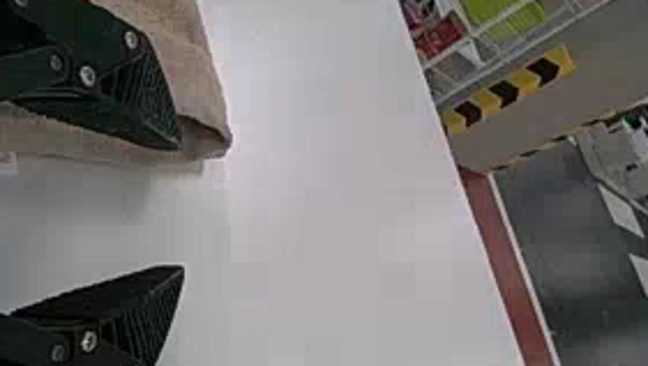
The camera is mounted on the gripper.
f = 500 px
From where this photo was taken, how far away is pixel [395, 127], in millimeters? 501 millimeters.
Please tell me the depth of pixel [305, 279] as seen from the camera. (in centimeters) 31.4 centimeters.
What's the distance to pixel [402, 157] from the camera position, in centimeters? 48.3 centimeters.
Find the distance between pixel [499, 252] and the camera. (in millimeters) 2905 millimeters.
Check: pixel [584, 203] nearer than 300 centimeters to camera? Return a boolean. False
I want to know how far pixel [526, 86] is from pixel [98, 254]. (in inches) 89.0 inches.
